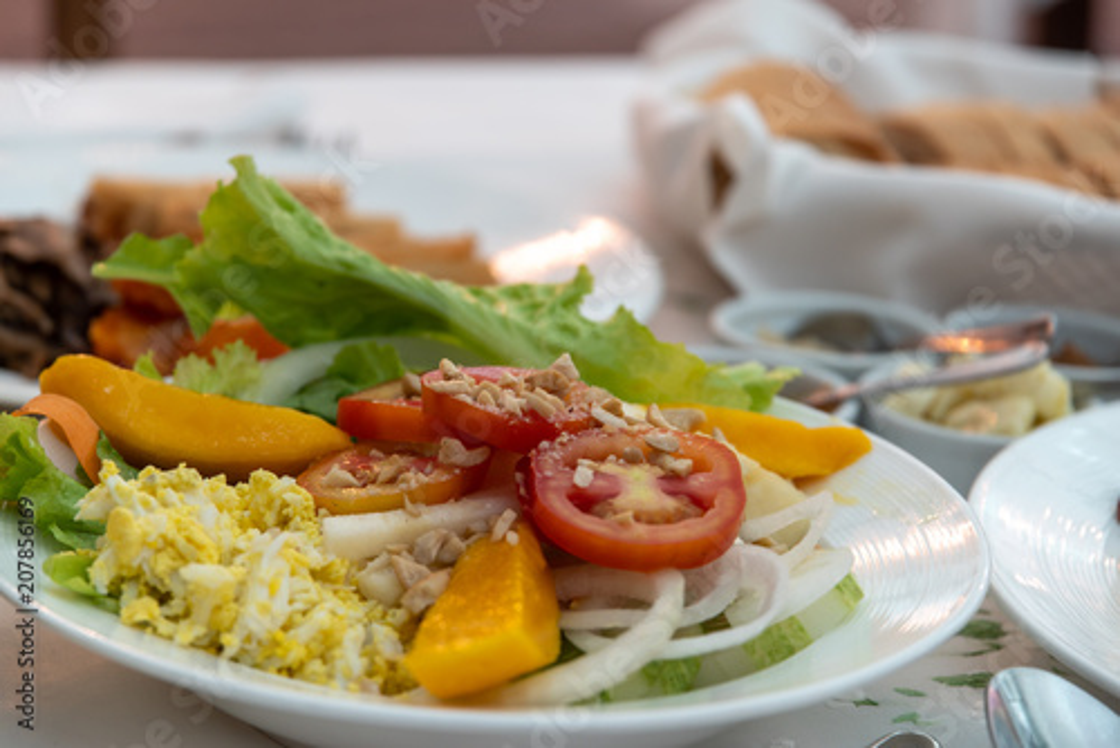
Input: How far does the camera sit from the red tomato slice @ (635, 498)?
Output: 45.8 cm.
Input: More than 30 cm between the camera and the yellow mango slice @ (189, 422)?
Output: yes
Input: Which is further off, pixel (1009, 213) or the crumbled egg @ (240, 576)?
Output: Pixel (1009, 213), I'd say.
Input: am i right that pixel (825, 592) is further from camera than the green lettuce @ (411, 305)
Output: no
Input: Find the distance between pixel (876, 395) and the camera.
Output: The camera is 66.4 cm from pixel (876, 395).
Input: Please tell me the depth of pixel (256, 641) as seen from the camera.
Output: I'd estimate 43.1 cm.
